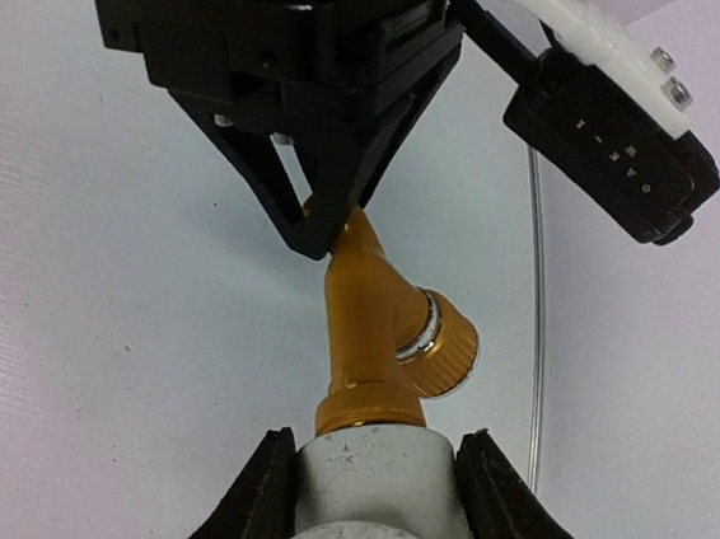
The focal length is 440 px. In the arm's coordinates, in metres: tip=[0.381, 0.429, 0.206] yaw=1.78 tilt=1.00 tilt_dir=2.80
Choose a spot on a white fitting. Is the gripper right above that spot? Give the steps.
White fitting: at (383, 474)
Spot straight below the gripper: (386, 453)
Offset right in the image ≈ -0.012 m
Offset up in the image ≈ -0.002 m
Image right, in the arm's axes = (cos(yaw), sin(yaw)) = (cos(1.78), sin(1.78)) = (-0.208, 0.978)
Image up, in the arm's axes = (-sin(yaw), cos(yaw)) = (-0.978, -0.208)
Move = offset right * image right + offset up * image up = -0.012 * (-0.208, 0.978) + (-0.002) * (-0.978, -0.208) = (0.004, -0.011) m
Goal = tip + move = (0.381, 0.429) + (0.004, -0.011) = (0.385, 0.418) m
Length of the move = sqrt(0.004^2 + (-0.011)^2) = 0.012 m
Lined up (within 0.02 m)? 0.012 < 0.02, so yes
